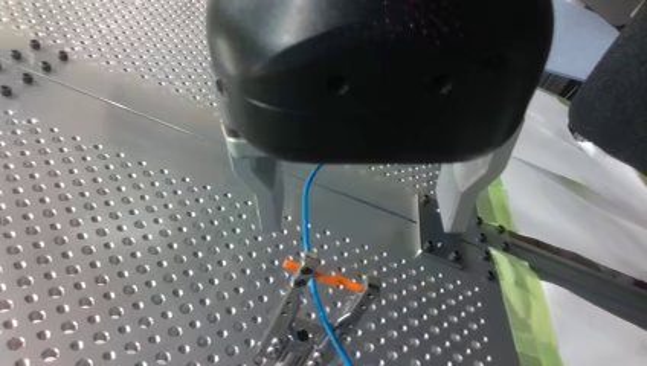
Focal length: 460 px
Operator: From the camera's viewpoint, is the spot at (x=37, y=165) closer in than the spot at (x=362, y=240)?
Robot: Yes.
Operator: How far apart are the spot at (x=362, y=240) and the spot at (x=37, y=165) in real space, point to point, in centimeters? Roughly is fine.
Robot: About 29 cm apart.
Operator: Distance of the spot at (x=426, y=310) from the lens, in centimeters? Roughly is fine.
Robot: Around 41 cm.
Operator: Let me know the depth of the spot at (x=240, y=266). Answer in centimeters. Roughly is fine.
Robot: It's roughly 37 cm from the lens.
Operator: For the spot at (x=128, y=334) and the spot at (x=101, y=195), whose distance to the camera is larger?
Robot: Farther: the spot at (x=101, y=195)
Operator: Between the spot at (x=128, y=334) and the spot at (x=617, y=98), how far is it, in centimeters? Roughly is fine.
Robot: Close to 98 cm.
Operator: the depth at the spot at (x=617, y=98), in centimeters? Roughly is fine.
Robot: Estimated at 92 cm.
